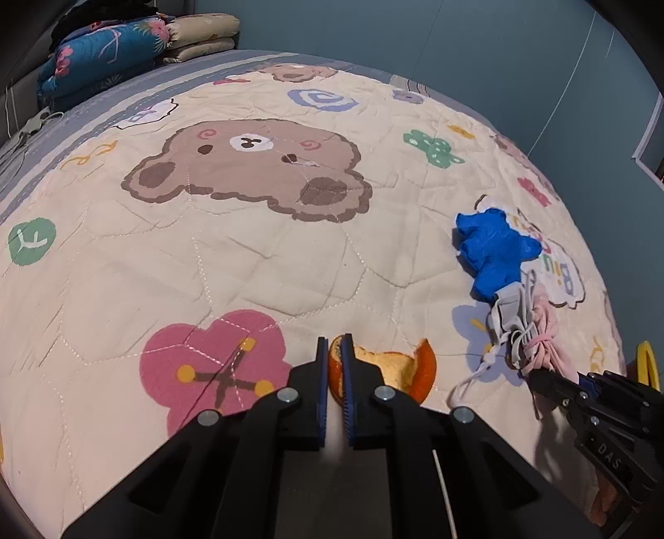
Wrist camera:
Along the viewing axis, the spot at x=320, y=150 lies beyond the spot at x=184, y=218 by 8.4 cm.
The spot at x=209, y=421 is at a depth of 5.9 cm.
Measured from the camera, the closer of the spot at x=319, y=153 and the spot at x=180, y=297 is the spot at x=180, y=297.
